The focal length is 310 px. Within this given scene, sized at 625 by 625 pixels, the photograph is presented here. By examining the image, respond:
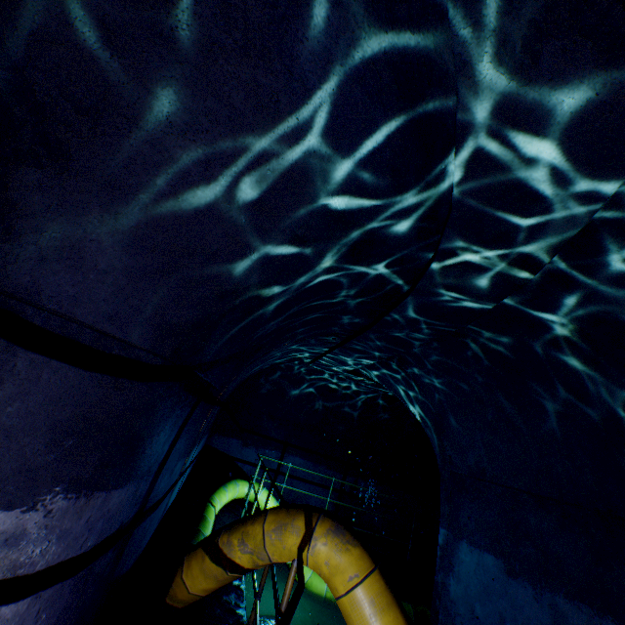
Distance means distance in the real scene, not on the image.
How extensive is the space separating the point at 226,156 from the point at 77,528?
7.85 feet

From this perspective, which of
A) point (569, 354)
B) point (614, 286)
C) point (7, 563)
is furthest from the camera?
point (569, 354)

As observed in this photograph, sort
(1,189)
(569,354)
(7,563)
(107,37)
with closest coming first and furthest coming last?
(107,37) → (1,189) → (7,563) → (569,354)

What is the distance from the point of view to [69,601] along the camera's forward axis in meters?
2.02

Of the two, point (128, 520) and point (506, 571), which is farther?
point (506, 571)

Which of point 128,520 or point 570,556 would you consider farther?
point 570,556

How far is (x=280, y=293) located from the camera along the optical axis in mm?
2807

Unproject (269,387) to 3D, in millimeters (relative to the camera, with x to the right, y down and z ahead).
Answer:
(-1327, 2280, 9539)

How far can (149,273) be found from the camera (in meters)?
1.87

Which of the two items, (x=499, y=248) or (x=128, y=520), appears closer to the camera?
(x=499, y=248)

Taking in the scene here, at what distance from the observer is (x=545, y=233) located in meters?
2.13

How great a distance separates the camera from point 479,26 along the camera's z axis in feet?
4.20

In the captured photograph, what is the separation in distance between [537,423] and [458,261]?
273 centimetres

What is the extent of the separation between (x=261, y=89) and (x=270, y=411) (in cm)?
917

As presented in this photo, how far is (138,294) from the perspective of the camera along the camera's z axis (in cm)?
187

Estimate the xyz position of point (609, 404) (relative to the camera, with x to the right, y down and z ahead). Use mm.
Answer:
(2823, 876, 2967)

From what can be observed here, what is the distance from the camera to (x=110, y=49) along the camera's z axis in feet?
4.46

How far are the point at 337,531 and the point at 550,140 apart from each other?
9.74 feet

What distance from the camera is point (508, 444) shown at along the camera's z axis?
4.46m

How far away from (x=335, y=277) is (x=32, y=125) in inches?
89.6

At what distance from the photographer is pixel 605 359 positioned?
279cm

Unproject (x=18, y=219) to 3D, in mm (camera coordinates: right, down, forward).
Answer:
(-1419, -449, 1506)

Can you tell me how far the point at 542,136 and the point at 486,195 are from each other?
1.45 feet
